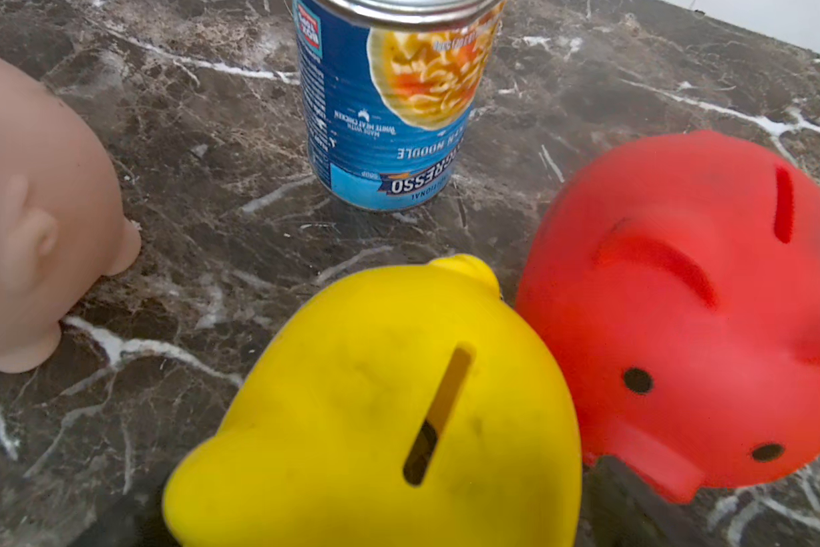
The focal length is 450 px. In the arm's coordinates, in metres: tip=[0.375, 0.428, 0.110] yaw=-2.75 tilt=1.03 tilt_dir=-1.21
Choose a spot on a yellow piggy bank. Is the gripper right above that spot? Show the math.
Yellow piggy bank: at (375, 428)
Spot straight below the gripper: (390, 486)
Error right in the image ≈ -0.004 m
Error up in the image ≈ 0.009 m
Image right, in the arm's axes = (cos(yaw), sin(yaw)) = (cos(-2.75), sin(-2.75)) = (-0.924, -0.382)
Image up, in the arm's axes = (-sin(yaw), cos(yaw)) = (0.382, -0.924)
Move = error right × image right + error up × image up = -0.004 × (-0.924, -0.382) + 0.009 × (0.382, -0.924) = (0.007, -0.007) m
New position = tip + move = (0.375, 0.428) + (0.007, -0.007) = (0.382, 0.421) m
Distance to move = √(0.007² + (-0.007)²) = 0.010 m
Lined up (within 0.02 m)? 0.010 < 0.02, so yes
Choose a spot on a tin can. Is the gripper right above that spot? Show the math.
Tin can: at (395, 41)
Spot straight below the gripper: (390, 486)
Error right in the image ≈ 0.000 m
Error up in the image ≈ 0.122 m
Image right, in the arm's axes = (cos(yaw), sin(yaw)) = (cos(-2.75), sin(-2.75)) = (-0.924, -0.382)
Image up, in the arm's axes = (-sin(yaw), cos(yaw)) = (0.382, -0.924)
Move = error right × image right + error up × image up = 0.000 × (-0.924, -0.382) + 0.122 × (0.382, -0.924) = (0.047, -0.113) m
New position = tip + move = (0.375, 0.428) + (0.047, -0.113) = (0.422, 0.315) m
Distance to move = √(0.047² + (-0.113)²) = 0.122 m
Lined up (within 0.02 m)? 0.122 ≥ 0.02, so no
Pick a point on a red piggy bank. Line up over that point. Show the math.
Red piggy bank: at (706, 318)
Spot straight below the gripper: (390, 486)
Error right in the image ≈ 0.080 m
Error up in the image ≈ 0.037 m
Image right, in the arm's axes = (cos(yaw), sin(yaw)) = (cos(-2.75), sin(-2.75)) = (-0.924, -0.382)
Image up, in the arm's axes = (-sin(yaw), cos(yaw)) = (0.382, -0.924)
Move = error right × image right + error up × image up = 0.080 × (-0.924, -0.382) + 0.037 × (0.382, -0.924) = (-0.060, -0.065) m
New position = tip + move = (0.375, 0.428) + (-0.060, -0.065) = (0.315, 0.363) m
Distance to move = √((-0.060)² + (-0.065)²) = 0.088 m
Lined up before the move (within 0.02 m)? 0.088 ≥ 0.02, so no
